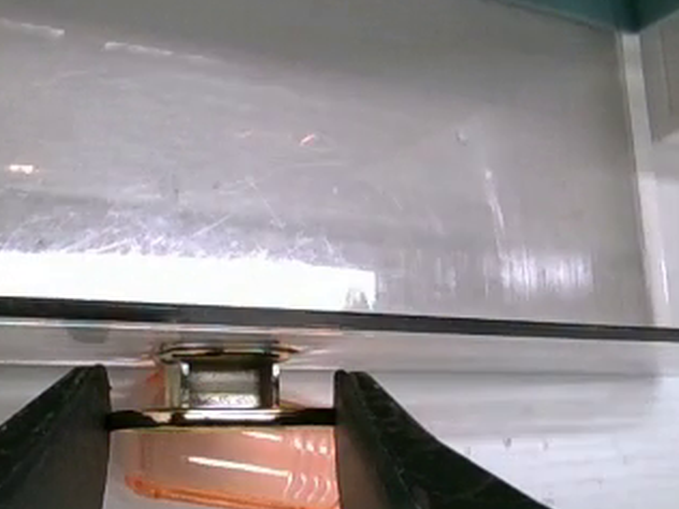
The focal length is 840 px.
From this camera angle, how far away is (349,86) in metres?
0.227

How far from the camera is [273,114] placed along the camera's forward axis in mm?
212

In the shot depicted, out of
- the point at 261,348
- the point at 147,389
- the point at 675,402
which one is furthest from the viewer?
the point at 675,402

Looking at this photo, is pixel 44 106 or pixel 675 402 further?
pixel 675 402

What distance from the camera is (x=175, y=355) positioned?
138 mm

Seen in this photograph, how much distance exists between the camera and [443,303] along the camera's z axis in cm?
22.6

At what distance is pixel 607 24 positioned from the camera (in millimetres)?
284

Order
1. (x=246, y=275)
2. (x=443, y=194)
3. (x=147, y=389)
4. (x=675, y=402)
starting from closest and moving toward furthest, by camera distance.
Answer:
(x=147, y=389), (x=246, y=275), (x=443, y=194), (x=675, y=402)

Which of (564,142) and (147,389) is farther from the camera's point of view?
(564,142)

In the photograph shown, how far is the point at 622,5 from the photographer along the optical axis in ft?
0.947

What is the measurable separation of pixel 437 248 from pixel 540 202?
0.138ft

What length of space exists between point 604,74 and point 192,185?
0.152 m

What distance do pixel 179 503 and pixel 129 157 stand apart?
78 millimetres

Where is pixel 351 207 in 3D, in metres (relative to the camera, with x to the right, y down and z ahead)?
(0.002, -0.012, 0.218)

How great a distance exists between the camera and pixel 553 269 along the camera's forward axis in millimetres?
249

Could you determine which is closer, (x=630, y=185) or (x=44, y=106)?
(x=44, y=106)

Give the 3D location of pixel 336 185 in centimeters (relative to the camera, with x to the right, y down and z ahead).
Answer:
(-0.1, -1.7, 21.7)

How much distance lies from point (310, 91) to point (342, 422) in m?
0.111

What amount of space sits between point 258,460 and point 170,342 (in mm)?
56

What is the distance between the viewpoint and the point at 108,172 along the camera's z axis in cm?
18.6

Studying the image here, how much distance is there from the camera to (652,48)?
0.291 m

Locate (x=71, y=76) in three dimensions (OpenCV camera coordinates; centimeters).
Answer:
(-6.1, -4.0, 18.7)
